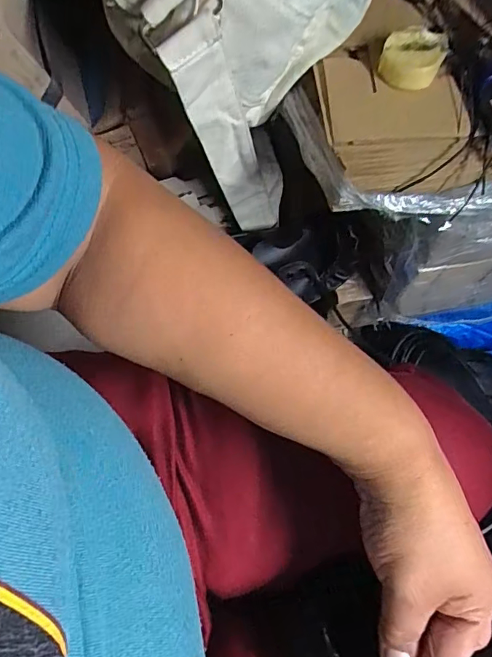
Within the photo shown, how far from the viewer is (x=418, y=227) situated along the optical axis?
40.8cm

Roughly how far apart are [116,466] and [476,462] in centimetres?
24.0

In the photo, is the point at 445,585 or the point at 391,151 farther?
the point at 391,151

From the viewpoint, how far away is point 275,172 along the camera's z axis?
62.8cm

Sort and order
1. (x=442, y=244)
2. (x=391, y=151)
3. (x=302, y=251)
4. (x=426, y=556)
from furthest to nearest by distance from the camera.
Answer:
(x=302, y=251) > (x=442, y=244) > (x=391, y=151) > (x=426, y=556)

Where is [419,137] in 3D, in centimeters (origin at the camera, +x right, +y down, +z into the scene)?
(13.4, -14.8, 37.6)

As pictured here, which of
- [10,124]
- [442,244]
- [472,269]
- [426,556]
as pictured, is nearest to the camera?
[10,124]

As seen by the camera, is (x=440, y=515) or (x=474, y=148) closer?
(x=440, y=515)

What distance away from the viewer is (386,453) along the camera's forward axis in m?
0.229

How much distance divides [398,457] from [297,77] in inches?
12.93

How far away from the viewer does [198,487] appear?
11.71 inches

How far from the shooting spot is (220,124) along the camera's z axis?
0.413m

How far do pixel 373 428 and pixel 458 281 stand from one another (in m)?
0.366

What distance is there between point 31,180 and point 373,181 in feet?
0.922

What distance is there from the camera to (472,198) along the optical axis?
38.4 cm

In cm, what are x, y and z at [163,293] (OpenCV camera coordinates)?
(-3.7, -1.5, 21.5)

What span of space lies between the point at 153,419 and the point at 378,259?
36.7 cm

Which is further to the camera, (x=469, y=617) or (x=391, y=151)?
(x=391, y=151)

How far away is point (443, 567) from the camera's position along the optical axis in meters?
0.226

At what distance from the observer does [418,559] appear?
0.227 metres

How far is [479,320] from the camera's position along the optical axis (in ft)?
2.476

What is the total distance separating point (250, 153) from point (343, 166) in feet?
0.374

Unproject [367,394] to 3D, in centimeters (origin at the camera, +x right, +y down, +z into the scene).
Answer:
(5.7, 3.1, 22.9)
